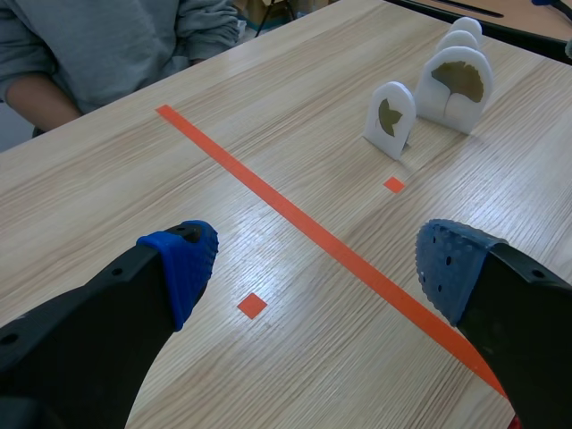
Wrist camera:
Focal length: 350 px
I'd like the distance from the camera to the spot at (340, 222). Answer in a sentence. Measured from the camera, the spot at (340, 222) is 0.378 m away.
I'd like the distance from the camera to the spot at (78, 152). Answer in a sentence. Measured from the camera, the spot at (78, 152) is 0.452 m away.
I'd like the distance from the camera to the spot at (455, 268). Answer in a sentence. Measured from the camera, the spot at (455, 268) is 0.104 m away.
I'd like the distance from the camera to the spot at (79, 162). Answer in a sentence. Measured from the camera, the spot at (79, 162) is 0.441 m away.
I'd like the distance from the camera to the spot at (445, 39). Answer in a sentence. Measured from the camera, the spot at (445, 39) is 0.460 m away.
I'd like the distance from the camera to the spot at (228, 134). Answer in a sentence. Measured from the camera, the spot at (228, 134) is 0.469 m away.
